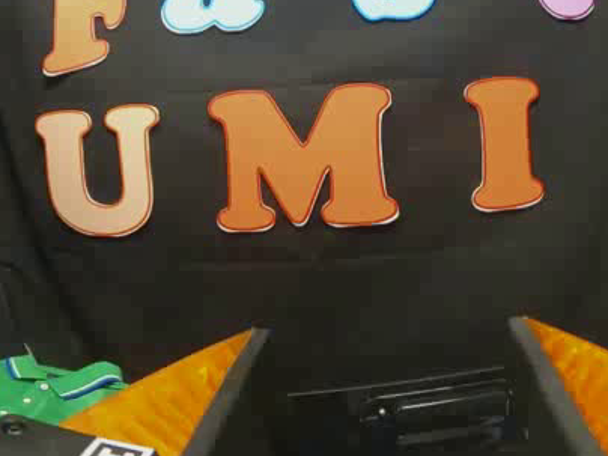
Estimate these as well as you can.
Input: Quick one: depth of the surface at (483, 297)?
Output: roughly 40.2 inches
Input: Between the surface at (506, 304) and the surface at (483, 297), how far is it?
Output: roughly 2.3 inches
Input: Quick one: depth of the surface at (124, 82)?
Output: roughly 41.5 inches
Input: is the surface at (506, 304) further away than 79 inches from cam
Output: no
